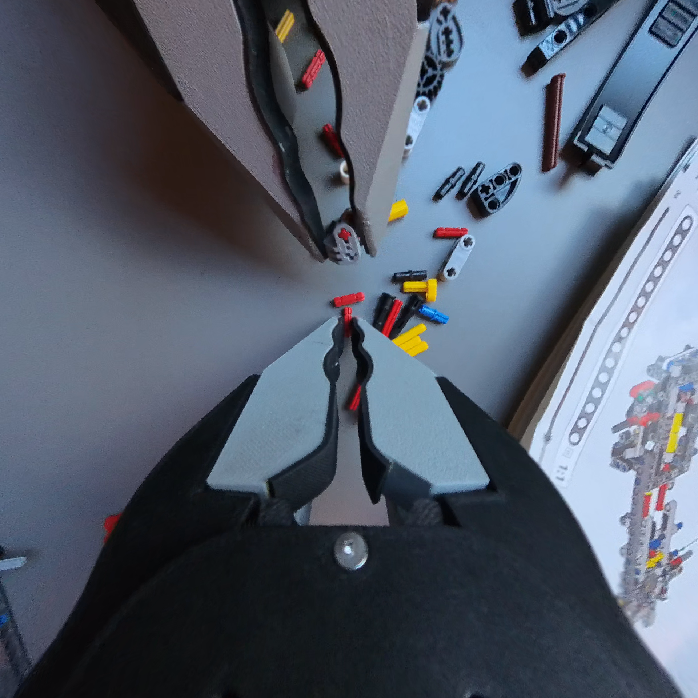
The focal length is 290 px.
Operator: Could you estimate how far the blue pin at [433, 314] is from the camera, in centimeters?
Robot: 14.9 centimeters
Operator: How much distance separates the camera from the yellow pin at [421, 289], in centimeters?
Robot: 14.8 centimeters
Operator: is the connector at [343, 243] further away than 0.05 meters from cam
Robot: yes
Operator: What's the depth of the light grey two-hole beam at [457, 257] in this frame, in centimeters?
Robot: 14.4 centimeters
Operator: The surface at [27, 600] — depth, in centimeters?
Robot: 17.2 centimeters
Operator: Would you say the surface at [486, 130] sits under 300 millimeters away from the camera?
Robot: yes
